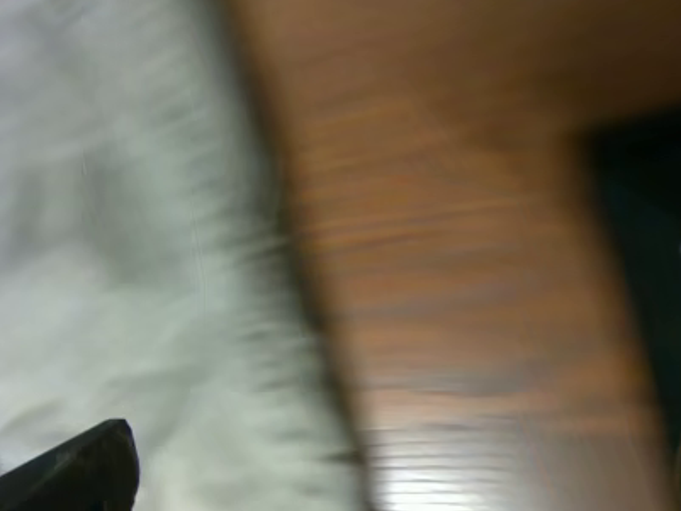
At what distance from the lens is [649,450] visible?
0.185m

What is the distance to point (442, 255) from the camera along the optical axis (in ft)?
0.704

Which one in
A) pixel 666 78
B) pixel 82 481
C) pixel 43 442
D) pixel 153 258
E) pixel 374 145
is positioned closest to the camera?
pixel 82 481

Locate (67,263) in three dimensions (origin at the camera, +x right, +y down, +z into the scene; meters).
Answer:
(-0.133, 0.004, 0.286)

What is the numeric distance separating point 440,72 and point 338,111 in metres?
0.045

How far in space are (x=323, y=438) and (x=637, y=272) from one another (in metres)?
0.142

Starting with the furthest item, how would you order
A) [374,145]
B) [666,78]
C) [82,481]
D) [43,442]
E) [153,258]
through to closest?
1. [43,442]
2. [153,258]
3. [374,145]
4. [666,78]
5. [82,481]

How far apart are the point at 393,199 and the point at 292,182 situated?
45mm

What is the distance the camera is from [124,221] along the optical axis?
0.272m

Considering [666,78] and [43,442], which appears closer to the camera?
[666,78]

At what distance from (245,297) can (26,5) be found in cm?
19.0

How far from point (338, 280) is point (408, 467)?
81 mm

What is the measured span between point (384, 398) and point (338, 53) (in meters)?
0.144

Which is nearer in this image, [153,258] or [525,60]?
[525,60]

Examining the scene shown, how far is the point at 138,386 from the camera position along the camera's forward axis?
10.62 inches

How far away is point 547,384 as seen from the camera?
0.199 m

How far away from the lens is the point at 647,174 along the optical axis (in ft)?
0.578

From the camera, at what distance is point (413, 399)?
21.9 centimetres

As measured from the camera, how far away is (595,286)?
0.193 metres

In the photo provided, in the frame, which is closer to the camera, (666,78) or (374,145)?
(666,78)

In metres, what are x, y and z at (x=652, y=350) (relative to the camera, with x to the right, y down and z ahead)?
(0.109, 0.033, 0.181)

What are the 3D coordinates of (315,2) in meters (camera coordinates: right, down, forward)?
(-0.010, -0.107, 0.235)

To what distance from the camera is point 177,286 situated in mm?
261
